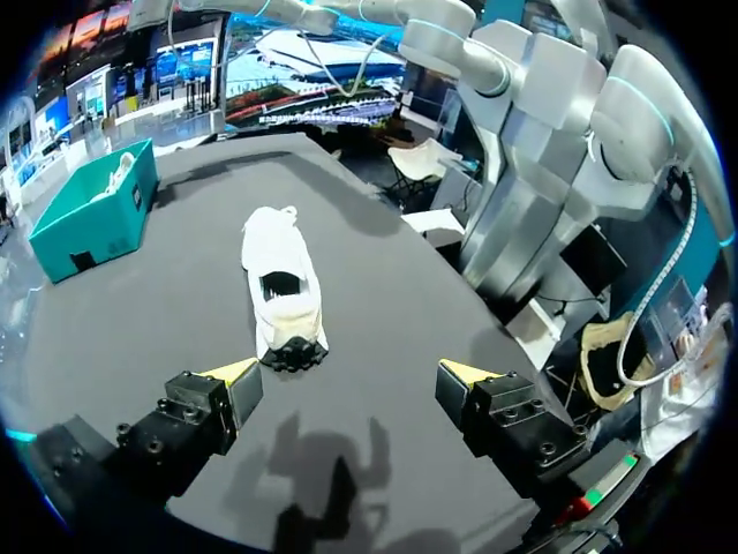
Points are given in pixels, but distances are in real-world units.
The segment joining the point at (430, 292) and the point at (298, 350) has a length of twenty-eight centimetres.
The distance of the point at (418, 134) from the point at (194, 109) is about four hundred seventy-six centimetres.
Relative to the camera, the point at (430, 292) sits at a depth of forty-three centimetres.
In camera coordinates, the point at (298, 350) has a depth of twenty-four centimetres.
Measured from the camera, the point at (194, 109) is three hundred thirty-seven centimetres away.
